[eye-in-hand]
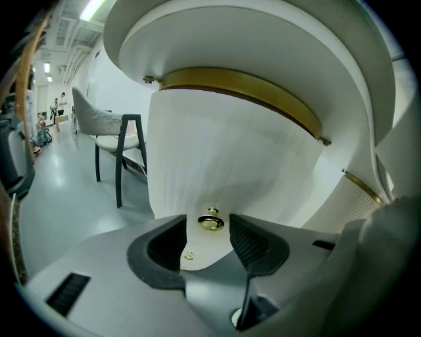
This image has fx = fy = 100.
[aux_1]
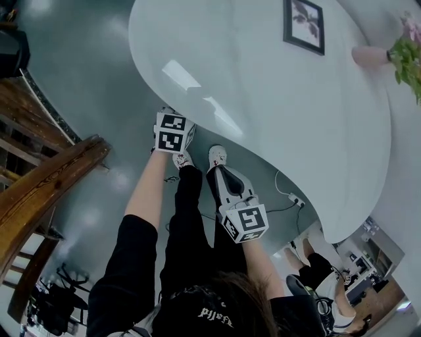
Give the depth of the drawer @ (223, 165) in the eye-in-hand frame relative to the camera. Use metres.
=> 0.083
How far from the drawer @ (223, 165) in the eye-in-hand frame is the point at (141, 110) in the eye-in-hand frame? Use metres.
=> 1.061
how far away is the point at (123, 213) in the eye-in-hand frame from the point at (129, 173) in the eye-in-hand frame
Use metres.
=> 0.532
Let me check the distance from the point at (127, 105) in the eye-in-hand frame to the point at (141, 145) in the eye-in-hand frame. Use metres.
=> 0.644
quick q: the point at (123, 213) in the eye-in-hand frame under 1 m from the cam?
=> yes
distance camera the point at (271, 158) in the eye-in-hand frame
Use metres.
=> 0.073
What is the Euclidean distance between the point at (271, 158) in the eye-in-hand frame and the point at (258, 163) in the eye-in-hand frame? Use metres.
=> 0.012
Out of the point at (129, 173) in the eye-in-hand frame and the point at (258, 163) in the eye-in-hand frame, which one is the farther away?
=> point at (129, 173) in the eye-in-hand frame
